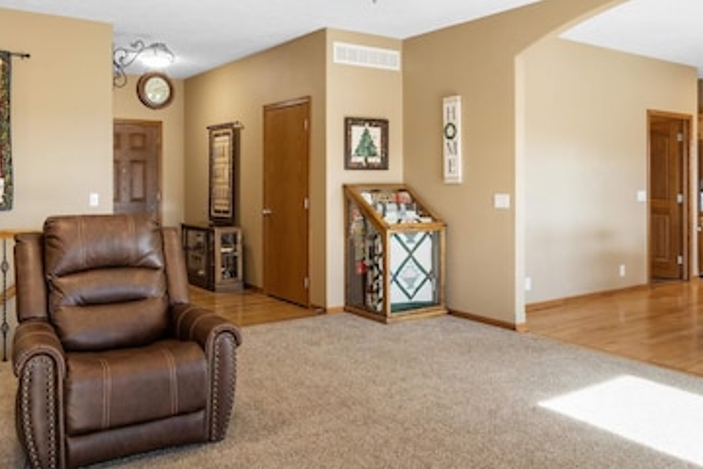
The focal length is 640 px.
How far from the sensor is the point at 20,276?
334 centimetres

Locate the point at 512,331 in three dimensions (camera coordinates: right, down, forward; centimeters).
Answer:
(138, 81, 543)

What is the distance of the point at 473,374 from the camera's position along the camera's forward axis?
4259 millimetres

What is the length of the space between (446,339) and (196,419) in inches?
100

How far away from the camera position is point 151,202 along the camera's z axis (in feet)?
28.3

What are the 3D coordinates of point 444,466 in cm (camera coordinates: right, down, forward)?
(42, 104, 293)

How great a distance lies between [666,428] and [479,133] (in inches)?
121

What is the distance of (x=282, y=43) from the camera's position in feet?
21.9

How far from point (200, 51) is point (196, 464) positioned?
5.22 meters

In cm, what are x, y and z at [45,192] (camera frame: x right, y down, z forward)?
(-260, -37, 554)

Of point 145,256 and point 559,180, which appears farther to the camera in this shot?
point 559,180

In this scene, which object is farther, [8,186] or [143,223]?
[8,186]

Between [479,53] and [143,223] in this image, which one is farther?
[479,53]

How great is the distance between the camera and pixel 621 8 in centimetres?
525

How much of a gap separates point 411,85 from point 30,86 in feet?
11.3

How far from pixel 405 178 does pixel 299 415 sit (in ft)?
11.4

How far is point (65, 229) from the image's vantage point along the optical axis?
11.4 ft

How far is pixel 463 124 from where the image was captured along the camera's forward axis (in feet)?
19.0

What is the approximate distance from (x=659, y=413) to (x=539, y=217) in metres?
3.08

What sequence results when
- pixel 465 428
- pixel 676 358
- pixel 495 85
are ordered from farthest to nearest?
pixel 495 85
pixel 676 358
pixel 465 428

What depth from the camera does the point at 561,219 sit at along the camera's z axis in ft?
21.4

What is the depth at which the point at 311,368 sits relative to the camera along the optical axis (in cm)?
444

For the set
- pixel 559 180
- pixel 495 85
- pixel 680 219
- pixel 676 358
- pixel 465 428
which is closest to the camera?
pixel 465 428
